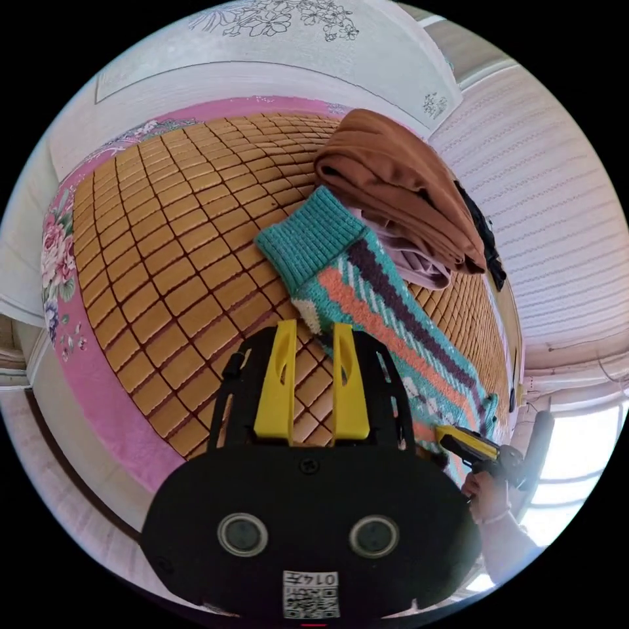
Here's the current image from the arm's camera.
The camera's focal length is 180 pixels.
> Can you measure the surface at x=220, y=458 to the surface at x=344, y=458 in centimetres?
4.0
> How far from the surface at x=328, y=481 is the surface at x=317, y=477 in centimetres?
0.3
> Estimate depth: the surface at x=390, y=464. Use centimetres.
4.4
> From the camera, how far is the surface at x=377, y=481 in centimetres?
4.0
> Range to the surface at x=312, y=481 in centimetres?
4.1
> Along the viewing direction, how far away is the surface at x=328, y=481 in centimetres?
4.1
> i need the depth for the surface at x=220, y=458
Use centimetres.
4.4
